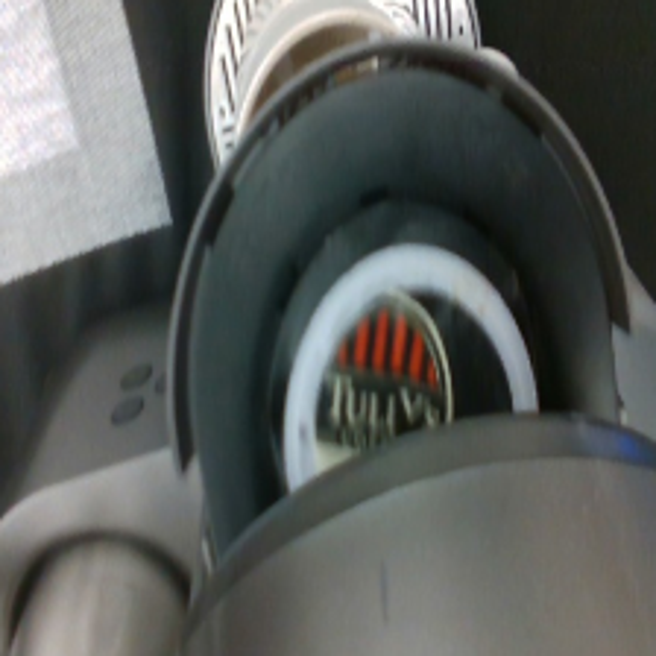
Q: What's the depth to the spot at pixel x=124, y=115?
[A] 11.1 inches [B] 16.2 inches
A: [B]
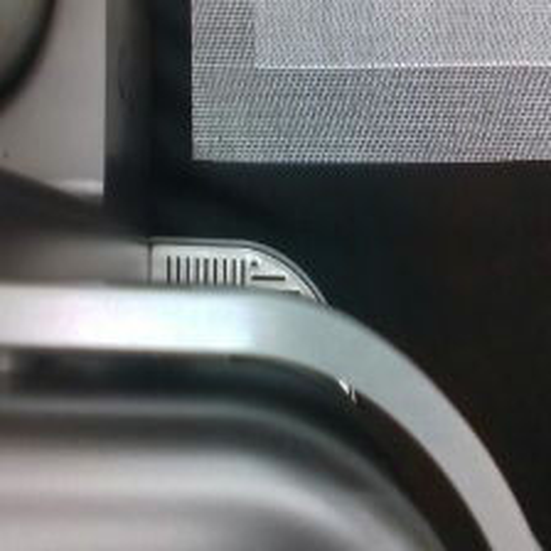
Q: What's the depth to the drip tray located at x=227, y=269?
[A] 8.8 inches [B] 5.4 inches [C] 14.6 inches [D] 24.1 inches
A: [C]
